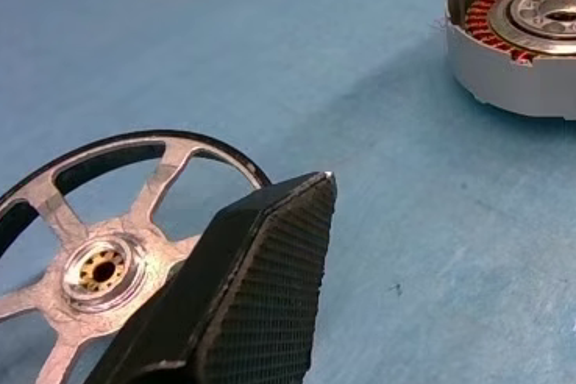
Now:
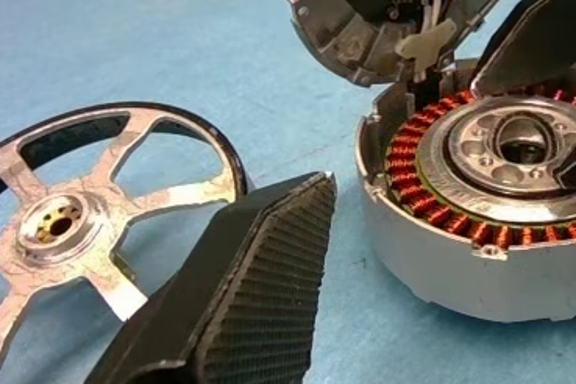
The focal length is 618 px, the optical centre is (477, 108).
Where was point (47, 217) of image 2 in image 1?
[89, 261]
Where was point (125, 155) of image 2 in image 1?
[163, 192]
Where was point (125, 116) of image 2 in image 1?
[160, 145]
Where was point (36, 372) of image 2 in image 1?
out of view
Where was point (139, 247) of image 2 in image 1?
hidden
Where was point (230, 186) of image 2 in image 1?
hidden
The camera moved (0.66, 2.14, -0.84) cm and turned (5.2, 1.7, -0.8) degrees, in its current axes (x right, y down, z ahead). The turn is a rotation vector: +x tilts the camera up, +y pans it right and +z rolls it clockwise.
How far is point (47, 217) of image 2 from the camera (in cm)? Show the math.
Match in image 1: (89, 261)
Lens distortion: too large to triangulate
Depth ≈ 14.4 cm
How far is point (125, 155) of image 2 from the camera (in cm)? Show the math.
Match in image 1: (163, 192)
Lens distortion: small
Without the rotation = (163, 192) rotated by (-5.2, -1.7, 0.8) degrees = (133, 247)
Parallax in y = 247 − 155 = 92 px
Pixels from centre = 247 − 108 = 139 px
Depth = (focal length × move down − pixels from centre × move ahead) ÷ parallax = (618 × 2.14 − 139 × (-0.84)) ÷ 92 = (1322.52 − (-116.76)) ÷ 92 = 1439.28 ÷ 92 = 15.6 cm
